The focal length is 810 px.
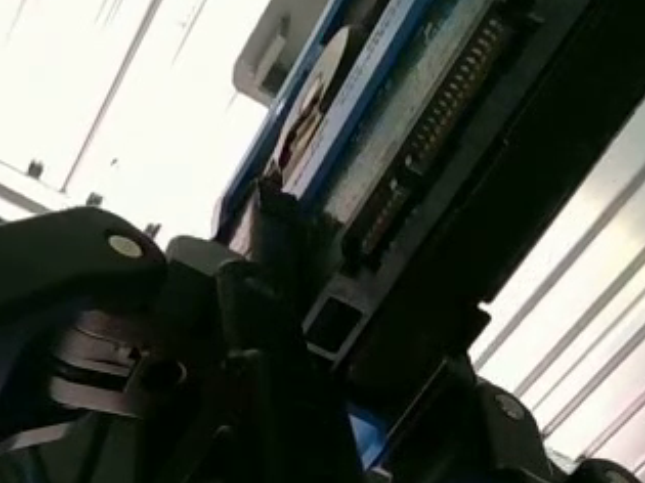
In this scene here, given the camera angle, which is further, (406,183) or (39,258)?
(406,183)

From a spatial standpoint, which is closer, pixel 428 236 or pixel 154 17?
pixel 428 236

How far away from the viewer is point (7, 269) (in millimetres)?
97

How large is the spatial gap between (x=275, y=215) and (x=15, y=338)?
0.071 meters

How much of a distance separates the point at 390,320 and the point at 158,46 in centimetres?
37.5

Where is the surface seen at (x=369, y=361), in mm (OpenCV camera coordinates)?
(8, 20, 133)

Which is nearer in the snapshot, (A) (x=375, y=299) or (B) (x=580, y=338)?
(A) (x=375, y=299)

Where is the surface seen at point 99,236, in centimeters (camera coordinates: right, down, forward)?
(-3.1, -0.1, 11.2)

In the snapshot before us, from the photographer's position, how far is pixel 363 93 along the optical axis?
16.0 cm

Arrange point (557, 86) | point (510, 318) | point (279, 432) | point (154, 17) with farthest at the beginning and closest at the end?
point (510, 318) > point (154, 17) > point (557, 86) > point (279, 432)

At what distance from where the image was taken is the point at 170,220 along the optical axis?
51.4 centimetres

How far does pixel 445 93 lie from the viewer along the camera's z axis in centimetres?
12.5

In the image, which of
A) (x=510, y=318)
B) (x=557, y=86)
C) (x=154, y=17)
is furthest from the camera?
(x=510, y=318)

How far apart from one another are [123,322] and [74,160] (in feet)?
1.348

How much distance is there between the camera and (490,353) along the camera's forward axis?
561 mm

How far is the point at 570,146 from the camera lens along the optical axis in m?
0.121

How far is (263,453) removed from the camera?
0.275 ft

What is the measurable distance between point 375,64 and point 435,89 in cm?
3.5

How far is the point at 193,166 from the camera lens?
500 mm

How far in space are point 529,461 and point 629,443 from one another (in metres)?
0.531

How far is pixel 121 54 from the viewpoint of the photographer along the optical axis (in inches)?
18.54

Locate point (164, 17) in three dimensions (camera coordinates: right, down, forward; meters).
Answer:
(-0.088, -0.124, 0.463)
